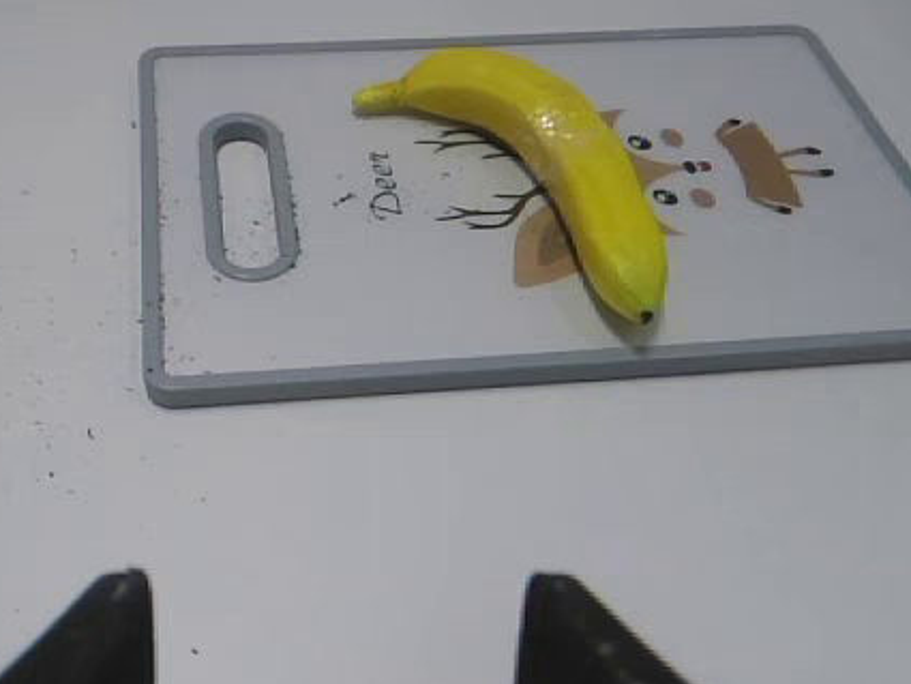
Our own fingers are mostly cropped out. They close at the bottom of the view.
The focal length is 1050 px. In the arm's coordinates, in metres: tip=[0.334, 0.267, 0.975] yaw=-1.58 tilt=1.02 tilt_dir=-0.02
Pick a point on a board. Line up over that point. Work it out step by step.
Board: at (376, 286)
Where the gripper would land: below the picture
Error right in the picture ≈ 0.027 m
Error up in the picture ≈ 0.254 m
Picture right, in the arm's axes = (cos(yaw), sin(yaw)) = (cos(-1.58), sin(-1.58)) = (-0.009, -1.000)
Picture up, in the arm's axes = (-sin(yaw), cos(yaw)) = (1.000, -0.009)
Move = error right * picture right + error up * picture up = 0.027 * (-0.009, -1.000) + 0.254 * (1.000, -0.009) = (0.254, -0.029) m
New position = tip + move = (0.334, 0.267) + (0.254, -0.029) = (0.588, 0.238) m
Distance to move = sqrt(0.254^2 + (-0.029)^2) = 0.256 m
Lined up already (within 0.02 m)? 0.256 >= 0.02, so no
